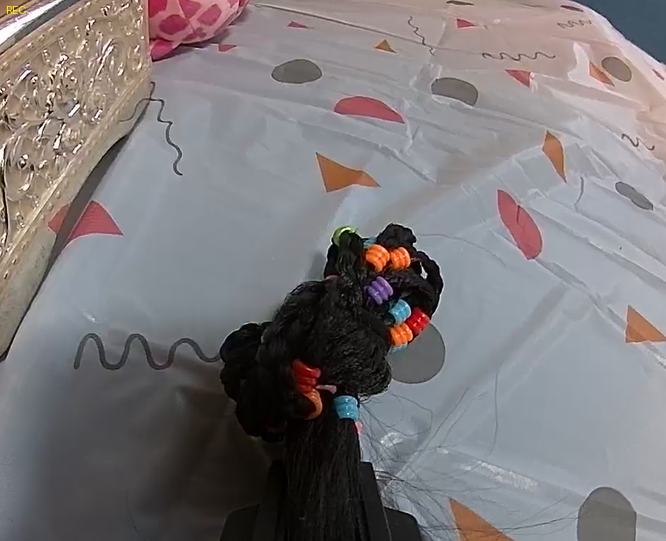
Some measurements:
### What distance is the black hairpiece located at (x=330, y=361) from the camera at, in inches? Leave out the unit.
4.2

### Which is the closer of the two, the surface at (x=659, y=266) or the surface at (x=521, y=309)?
surface at (x=521, y=309)

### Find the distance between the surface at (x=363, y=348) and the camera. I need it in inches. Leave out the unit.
4.4

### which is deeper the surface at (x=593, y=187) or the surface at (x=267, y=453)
surface at (x=593, y=187)

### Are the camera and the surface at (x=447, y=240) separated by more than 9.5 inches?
no

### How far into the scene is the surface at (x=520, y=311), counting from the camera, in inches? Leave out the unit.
6.5

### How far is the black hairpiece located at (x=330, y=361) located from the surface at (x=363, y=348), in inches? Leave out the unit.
0.4

